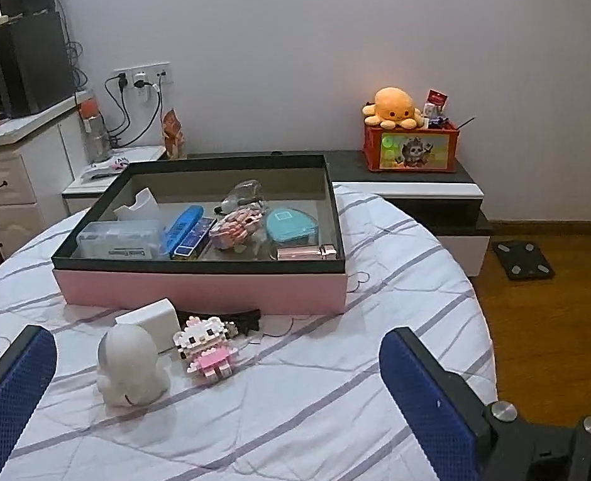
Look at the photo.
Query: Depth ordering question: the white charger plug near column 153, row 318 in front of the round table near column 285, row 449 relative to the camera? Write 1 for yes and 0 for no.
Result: 0
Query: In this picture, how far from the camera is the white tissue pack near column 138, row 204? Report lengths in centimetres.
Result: 41.9 cm
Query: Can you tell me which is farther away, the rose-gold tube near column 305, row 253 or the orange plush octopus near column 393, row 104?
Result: the orange plush octopus
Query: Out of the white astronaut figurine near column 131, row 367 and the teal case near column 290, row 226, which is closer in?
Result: the white astronaut figurine
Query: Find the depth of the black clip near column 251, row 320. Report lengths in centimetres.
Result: 33.3 cm
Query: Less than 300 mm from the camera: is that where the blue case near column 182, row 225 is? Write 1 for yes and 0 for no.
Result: 0
